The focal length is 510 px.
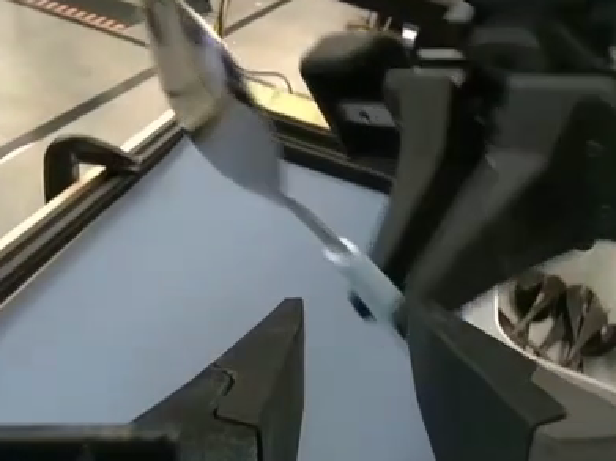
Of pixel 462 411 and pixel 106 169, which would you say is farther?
pixel 106 169

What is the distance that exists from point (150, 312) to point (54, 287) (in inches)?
2.69

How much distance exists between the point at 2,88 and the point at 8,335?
2.19 metres

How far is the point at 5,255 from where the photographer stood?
34.5 cm

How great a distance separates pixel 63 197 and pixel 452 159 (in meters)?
0.35

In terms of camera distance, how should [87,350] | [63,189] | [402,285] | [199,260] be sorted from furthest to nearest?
1. [63,189]
2. [199,260]
3. [87,350]
4. [402,285]

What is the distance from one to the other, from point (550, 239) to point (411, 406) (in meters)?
0.23

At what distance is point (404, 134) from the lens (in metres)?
0.17

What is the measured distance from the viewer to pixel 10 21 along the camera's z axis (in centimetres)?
263.5

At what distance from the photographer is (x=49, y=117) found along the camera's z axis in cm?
202.6

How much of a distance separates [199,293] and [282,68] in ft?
8.69

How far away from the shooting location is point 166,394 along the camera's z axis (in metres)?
0.31

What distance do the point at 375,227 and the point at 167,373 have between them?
0.25 metres

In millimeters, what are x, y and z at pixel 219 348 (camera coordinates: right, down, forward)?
(-59, 79, 343)

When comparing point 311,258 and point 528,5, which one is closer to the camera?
point 528,5

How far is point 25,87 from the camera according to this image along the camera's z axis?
215.6 cm

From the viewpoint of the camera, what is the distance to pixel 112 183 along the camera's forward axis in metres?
0.44

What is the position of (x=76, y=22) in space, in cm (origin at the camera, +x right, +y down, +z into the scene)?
(-128.2, -115.2, 282.1)

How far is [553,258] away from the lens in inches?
5.95

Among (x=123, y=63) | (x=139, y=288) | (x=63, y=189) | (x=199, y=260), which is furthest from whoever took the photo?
(x=123, y=63)

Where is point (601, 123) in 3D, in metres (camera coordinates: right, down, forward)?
(0.075, -0.027, 0.129)

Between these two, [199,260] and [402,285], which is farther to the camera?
[199,260]

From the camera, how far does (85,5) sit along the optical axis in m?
3.02
